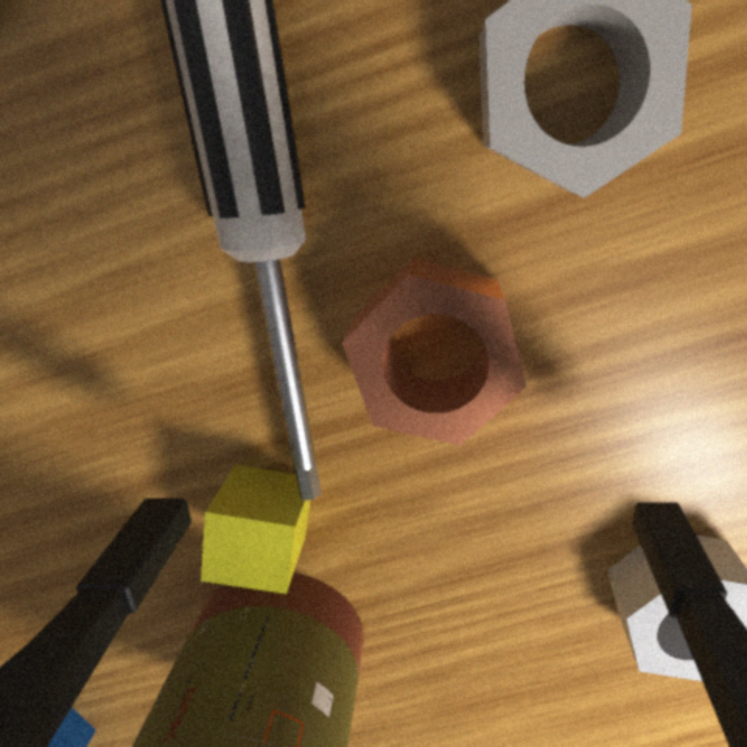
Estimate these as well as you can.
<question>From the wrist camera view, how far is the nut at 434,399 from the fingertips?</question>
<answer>About 0.029 metres from the nut at 434,399.</answer>
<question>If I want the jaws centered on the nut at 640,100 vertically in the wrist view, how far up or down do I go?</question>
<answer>Estimate: 0.088 metres up.</answer>
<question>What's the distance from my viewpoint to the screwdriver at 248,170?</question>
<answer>Roughly 0.115 metres from the viewpoint.</answer>
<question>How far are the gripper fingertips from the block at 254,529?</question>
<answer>approx 0.044 metres</answer>
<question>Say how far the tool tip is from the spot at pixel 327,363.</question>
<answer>Something like 0.047 metres.</answer>
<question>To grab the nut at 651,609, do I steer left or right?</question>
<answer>Right, I think.</answer>
